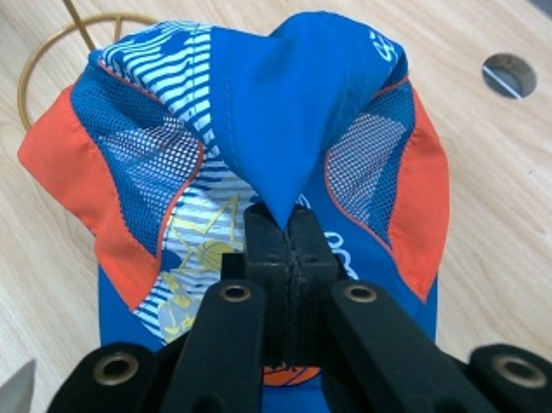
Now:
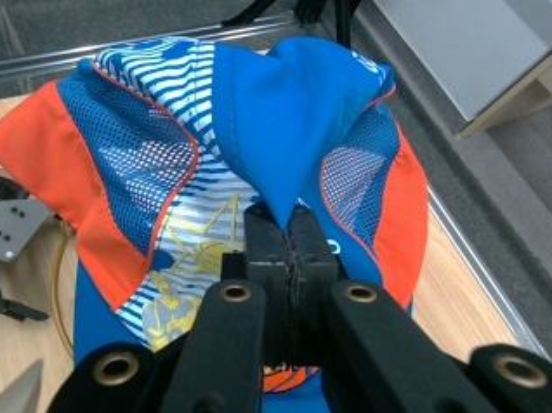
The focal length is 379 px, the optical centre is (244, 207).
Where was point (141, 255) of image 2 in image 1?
moved
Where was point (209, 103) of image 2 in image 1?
moved
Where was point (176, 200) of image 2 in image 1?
moved
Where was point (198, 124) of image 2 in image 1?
moved
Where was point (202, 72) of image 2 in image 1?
moved
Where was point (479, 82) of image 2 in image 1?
out of view
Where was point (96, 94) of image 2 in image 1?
moved
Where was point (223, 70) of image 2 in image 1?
moved
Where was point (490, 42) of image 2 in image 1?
out of view
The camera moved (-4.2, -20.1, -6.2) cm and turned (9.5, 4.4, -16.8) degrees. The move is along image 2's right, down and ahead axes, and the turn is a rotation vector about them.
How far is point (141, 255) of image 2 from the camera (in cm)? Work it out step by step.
In image 1: it moved, so can't triangulate
Depth by eye ≈ 14.0 cm
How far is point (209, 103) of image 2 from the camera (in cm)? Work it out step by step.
In image 1: it moved, so can't triangulate
Depth by eye ≈ 11.3 cm
